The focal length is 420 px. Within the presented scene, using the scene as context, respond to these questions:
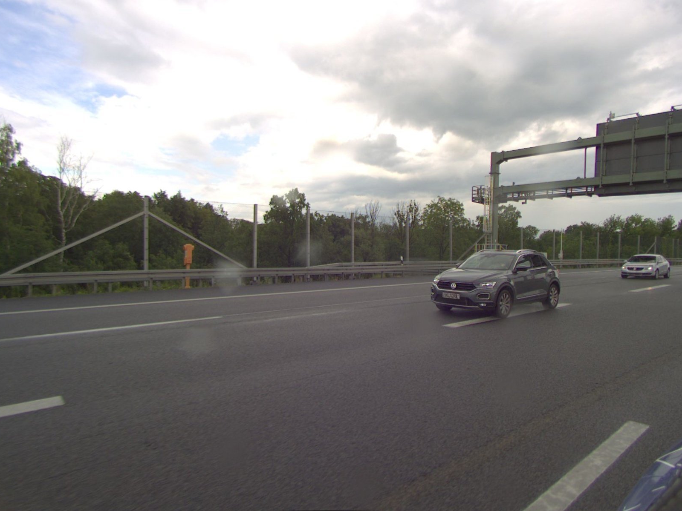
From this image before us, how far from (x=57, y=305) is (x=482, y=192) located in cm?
3500

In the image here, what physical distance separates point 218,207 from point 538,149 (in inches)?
1781

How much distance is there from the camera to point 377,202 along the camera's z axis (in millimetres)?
60543

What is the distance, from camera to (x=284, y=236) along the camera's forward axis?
199 feet

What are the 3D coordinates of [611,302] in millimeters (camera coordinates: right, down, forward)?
(7921, 1313, 12660)

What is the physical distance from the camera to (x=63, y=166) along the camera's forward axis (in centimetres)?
4519

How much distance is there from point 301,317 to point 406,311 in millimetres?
2778

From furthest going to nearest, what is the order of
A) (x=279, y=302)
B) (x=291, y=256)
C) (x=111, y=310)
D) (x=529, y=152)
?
(x=291, y=256)
(x=529, y=152)
(x=279, y=302)
(x=111, y=310)

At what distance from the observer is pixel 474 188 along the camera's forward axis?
38906 mm

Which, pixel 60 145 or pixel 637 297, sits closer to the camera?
pixel 637 297

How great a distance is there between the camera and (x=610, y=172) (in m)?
32.7

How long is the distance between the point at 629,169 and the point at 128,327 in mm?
35599

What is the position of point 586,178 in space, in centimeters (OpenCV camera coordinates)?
(1894, -574, 3315)

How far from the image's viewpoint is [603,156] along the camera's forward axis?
108 ft

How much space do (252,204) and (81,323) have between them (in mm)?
16407

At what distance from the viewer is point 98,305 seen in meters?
11.0

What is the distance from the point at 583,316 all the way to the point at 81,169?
50.7 m

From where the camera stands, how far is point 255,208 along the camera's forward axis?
79.9ft

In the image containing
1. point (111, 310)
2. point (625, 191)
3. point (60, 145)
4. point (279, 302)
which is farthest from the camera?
point (60, 145)

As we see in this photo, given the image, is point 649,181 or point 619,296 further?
point 649,181

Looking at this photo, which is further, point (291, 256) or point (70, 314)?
point (291, 256)

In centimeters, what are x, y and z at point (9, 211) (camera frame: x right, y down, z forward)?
(-3415, -438, 4263)

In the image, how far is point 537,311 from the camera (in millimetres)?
10493
